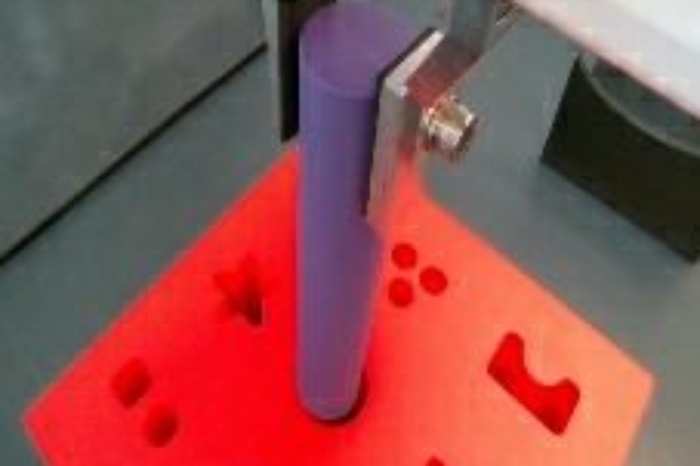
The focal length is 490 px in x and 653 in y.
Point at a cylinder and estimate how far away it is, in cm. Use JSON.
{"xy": [343, 50], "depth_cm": 12.6}
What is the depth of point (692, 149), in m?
0.310
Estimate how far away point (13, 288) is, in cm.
34.1
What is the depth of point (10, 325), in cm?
32.7
